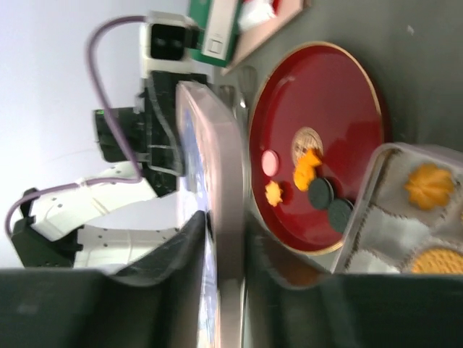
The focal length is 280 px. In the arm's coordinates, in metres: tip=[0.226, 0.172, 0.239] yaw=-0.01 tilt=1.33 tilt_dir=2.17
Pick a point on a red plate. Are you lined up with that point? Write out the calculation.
Red plate: at (319, 101)
Going straight down, the gripper lands at: (447, 206)
Offset right in the picture ≈ -0.176 m
Offset up in the picture ≈ 0.139 m
Picture right, in the arm's axes = (cos(yaw), sin(yaw)) = (cos(-0.01), sin(-0.01)) = (1.000, -0.010)
Picture up, in the arm's axes = (-sin(yaw), cos(yaw)) = (0.010, 1.000)
Move = offset right × picture right + offset up × picture up = -0.176 × (1.000, -0.010) + 0.139 × (0.010, 1.000) = (-0.175, 0.141) m
New position = tip + move = (0.226, 0.172) + (-0.175, 0.141) = (0.051, 0.313) m
Distance to move = √((-0.175)² + 0.141²) = 0.225 m
Lined up (within 0.02 m)? 0.225 ≥ 0.02, so no
